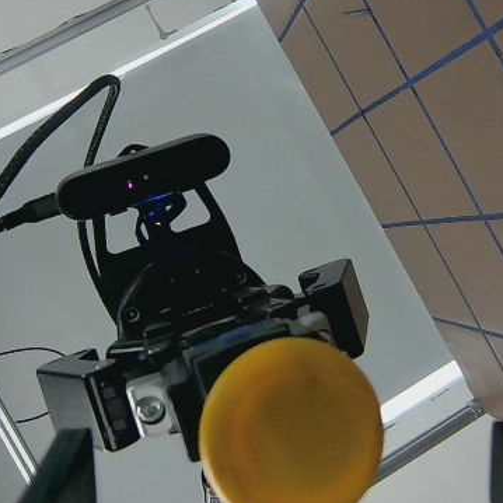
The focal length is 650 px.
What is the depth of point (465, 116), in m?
0.915
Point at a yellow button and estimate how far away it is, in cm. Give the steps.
Position in the image: (292, 433)
Edge pixels: (225, 501), (358, 368)
Apparent span = √((358 - 225)² + (501 - 368)²) = 188 px
Actual span ≈ 4.6 cm
Depth = focal length · actual span / apparent span = 650 · 4.6 / 188 = 15.9 cm
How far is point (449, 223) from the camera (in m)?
1.158
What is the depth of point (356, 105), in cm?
126.1
